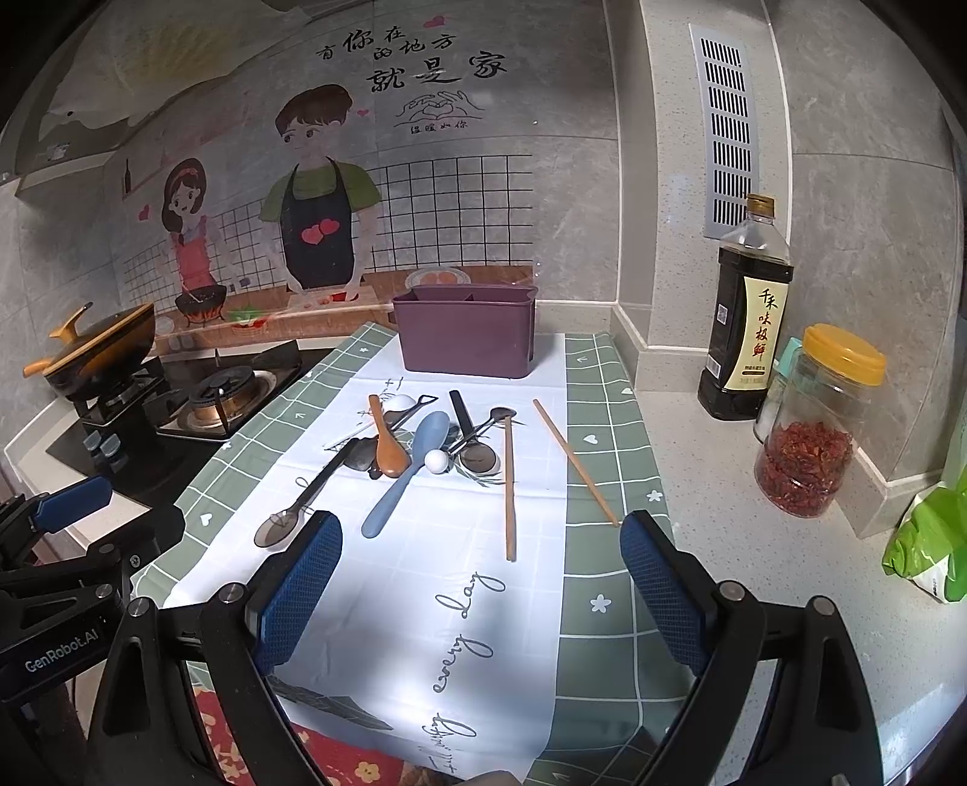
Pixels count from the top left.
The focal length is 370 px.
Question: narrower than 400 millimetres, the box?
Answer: Yes.

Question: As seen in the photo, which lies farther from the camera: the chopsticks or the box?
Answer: The box.

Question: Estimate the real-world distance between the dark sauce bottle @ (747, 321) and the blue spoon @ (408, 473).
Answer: 385 millimetres.

